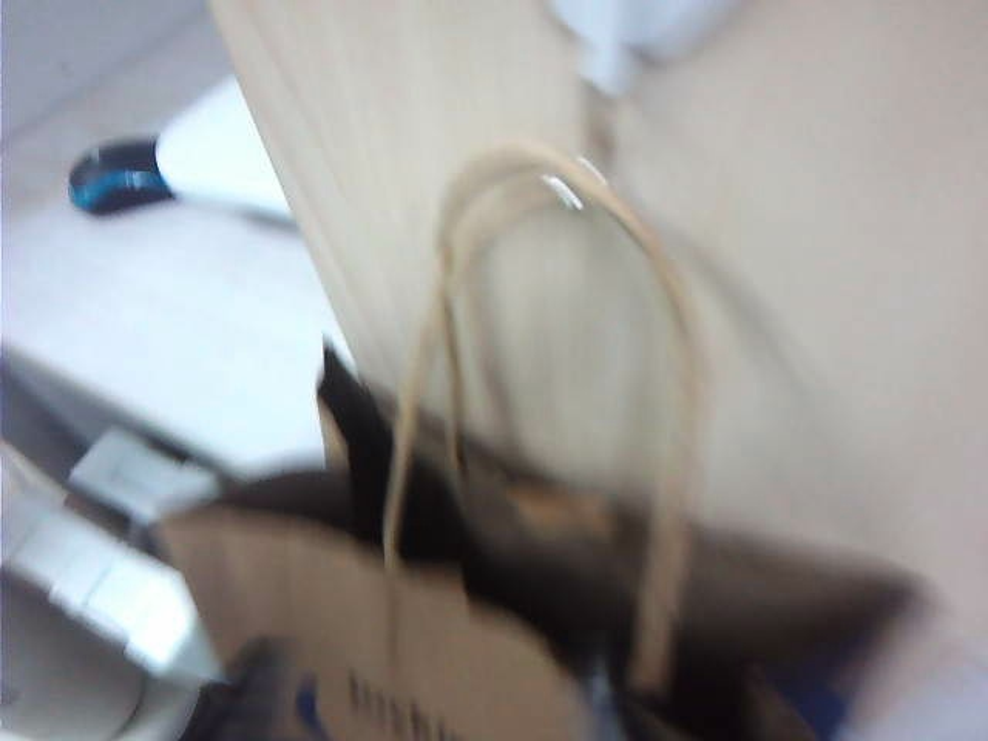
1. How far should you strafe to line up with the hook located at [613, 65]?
right by 25 millimeters
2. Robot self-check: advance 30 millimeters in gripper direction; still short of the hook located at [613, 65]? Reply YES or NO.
YES
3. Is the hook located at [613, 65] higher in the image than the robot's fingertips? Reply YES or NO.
YES
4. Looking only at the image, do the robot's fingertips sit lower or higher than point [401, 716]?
higher
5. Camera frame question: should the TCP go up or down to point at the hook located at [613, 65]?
up
